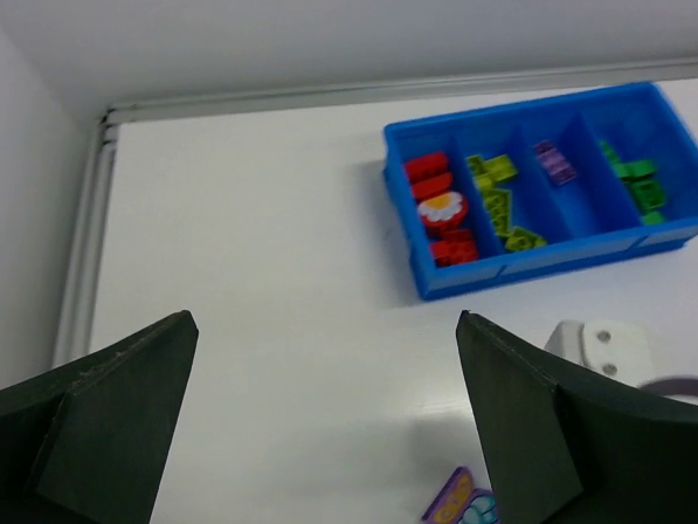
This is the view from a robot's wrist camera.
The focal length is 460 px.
Comparing the point at (523, 463) with the point at (540, 274), the object at greater depth is the point at (540, 274).
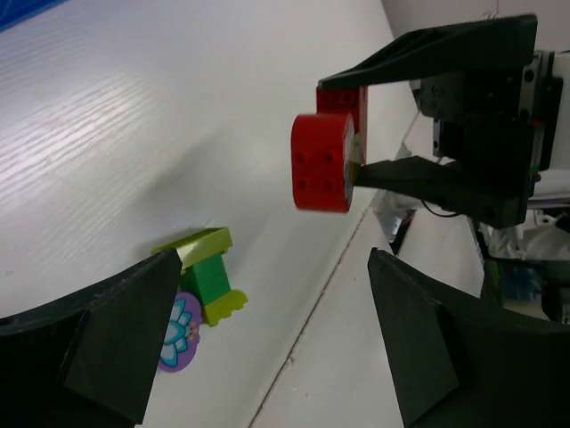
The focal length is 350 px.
Comparing the point at (539, 80) with the point at (59, 41), the object at greater depth is the point at (59, 41).
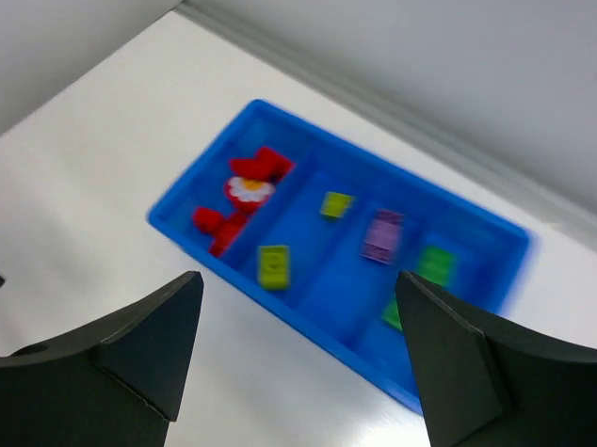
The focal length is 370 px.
Comparing the point at (475, 55) with the point at (43, 204), the object at greater depth is the point at (43, 204).
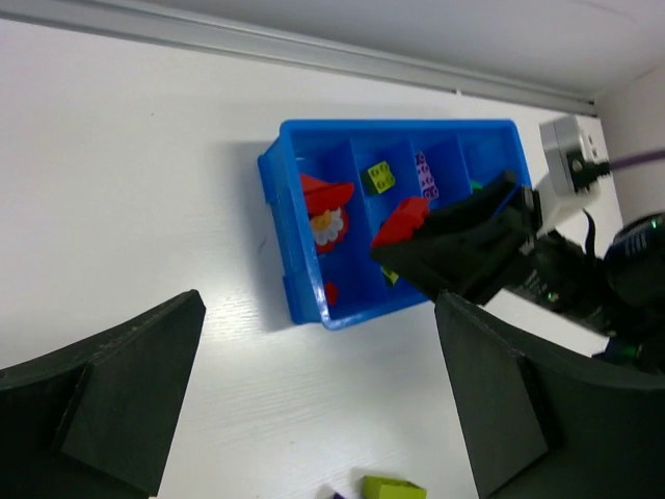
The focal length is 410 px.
Comparing the point at (62, 102) with the point at (477, 402), the object at greater depth is the point at (62, 102).
